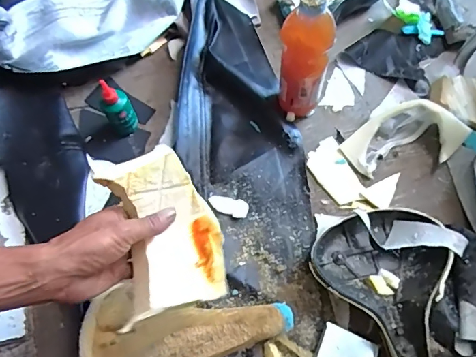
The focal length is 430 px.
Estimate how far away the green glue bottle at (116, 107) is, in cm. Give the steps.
Edge pixels: (99, 79), (133, 132)
Physical size ~ 9.6 cm
Size in pixels = sqrt((133 - 99)**2 + (132 - 79)**2) = 63 px
Depth = focal length * physical size / size in pixels = 430 * 9.6 / 63 = 65.5 cm
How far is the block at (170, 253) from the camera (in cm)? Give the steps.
Edge pixels: (88, 156), (121, 332)
Physical size ~ 18.5 cm
Size in pixels = sqrt((121 - 88)**2 + (332 - 156)**2) = 179 px
Depth = focal length * physical size / size in pixels = 430 * 18.5 / 179 = 44.4 cm
